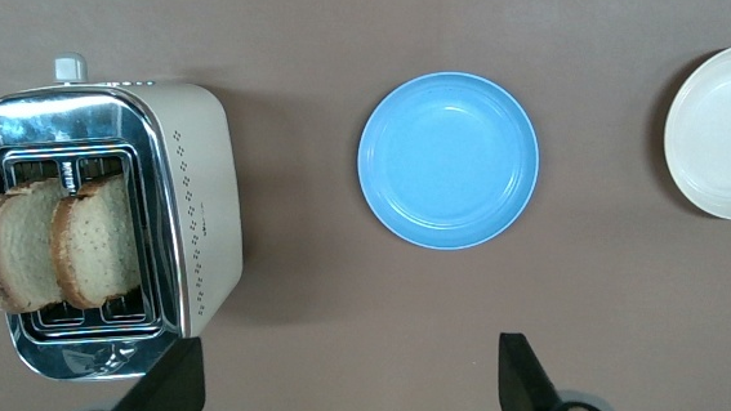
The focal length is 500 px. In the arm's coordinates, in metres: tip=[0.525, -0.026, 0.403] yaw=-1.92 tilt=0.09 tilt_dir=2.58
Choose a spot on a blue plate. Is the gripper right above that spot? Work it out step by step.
Blue plate: at (449, 160)
Where the gripper would land: (383, 149)
Offset right in the picture ≈ 0.074 m
Offset up in the picture ≈ -0.014 m
Picture right, in the arm's axes = (cos(yaw), sin(yaw)) = (cos(-1.92), sin(-1.92)) = (-0.342, -0.940)
Picture up, in the arm's axes = (-sin(yaw), cos(yaw)) = (0.940, -0.342)
Move = offset right · picture right + offset up · picture up = 0.074 · (-0.342, -0.940) + (-0.014) · (0.940, -0.342) = (-0.038, -0.065) m
Goal = tip + move = (0.525, -0.026) + (-0.038, -0.065) = (0.487, -0.091) m
Length of the move = √((-0.038)² + (-0.065)²) = 0.075 m
Lined up (within 0.02 m)? 0.075 ≥ 0.02, so no
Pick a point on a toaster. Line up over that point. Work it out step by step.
Toaster: at (190, 204)
Where the gripper would land: (383, 149)
Offset right in the picture ≈ -0.165 m
Offset up in the picture ≈ -0.024 m
Picture right, in the arm's axes = (cos(yaw), sin(yaw)) = (cos(-1.92), sin(-1.92)) = (-0.342, -0.940)
Picture up, in the arm's axes = (-sin(yaw), cos(yaw)) = (0.940, -0.342)
Move = offset right · picture right + offset up · picture up = -0.165 · (-0.342, -0.940) + (-0.024) · (0.940, -0.342) = (0.034, 0.163) m
Goal = tip + move = (0.525, -0.026) + (0.034, 0.163) = (0.559, 0.137) m
Length of the move = √(0.034² + 0.163²) = 0.167 m
Lined up before moving (within 0.02 m)? 0.167 ≥ 0.02, so no
